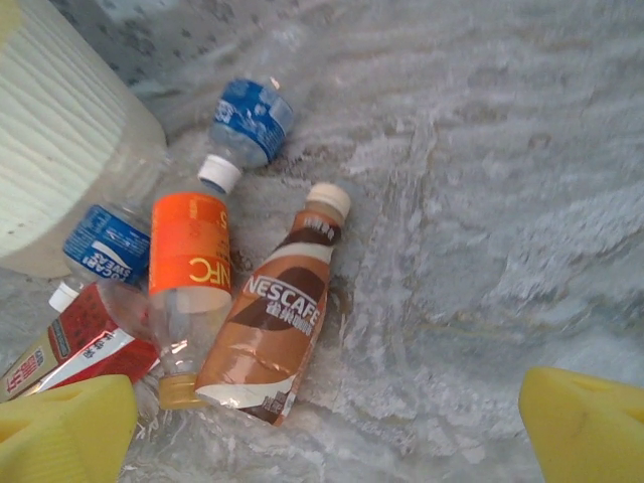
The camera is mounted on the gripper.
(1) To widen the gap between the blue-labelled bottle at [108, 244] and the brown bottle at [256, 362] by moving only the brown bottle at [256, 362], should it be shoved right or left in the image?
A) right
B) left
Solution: A)
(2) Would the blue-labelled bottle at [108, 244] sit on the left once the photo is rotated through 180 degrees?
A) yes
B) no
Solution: B)
